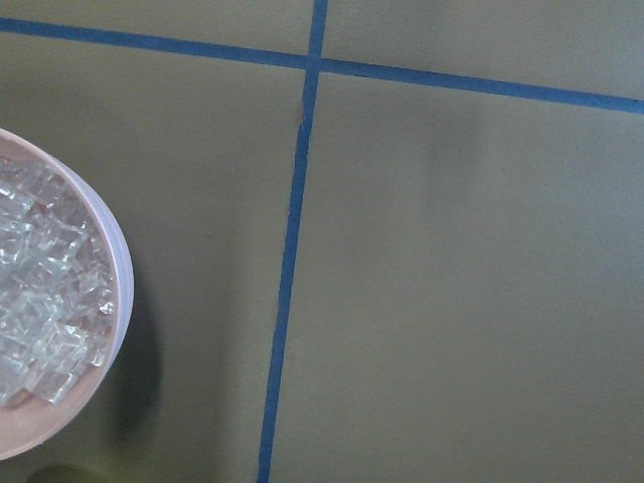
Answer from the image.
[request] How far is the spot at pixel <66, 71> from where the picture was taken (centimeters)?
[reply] About 34.7 centimeters from the camera.
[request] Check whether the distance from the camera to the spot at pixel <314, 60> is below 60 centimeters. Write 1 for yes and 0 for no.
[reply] 1
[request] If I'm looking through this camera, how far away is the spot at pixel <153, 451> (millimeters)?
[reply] That's 369 millimeters.
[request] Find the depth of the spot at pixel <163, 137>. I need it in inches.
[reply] It's 13.8 inches away.
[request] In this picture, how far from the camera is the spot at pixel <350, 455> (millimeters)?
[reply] Somewhere near 371 millimeters.
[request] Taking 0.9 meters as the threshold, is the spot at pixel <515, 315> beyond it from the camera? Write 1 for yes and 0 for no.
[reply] 0
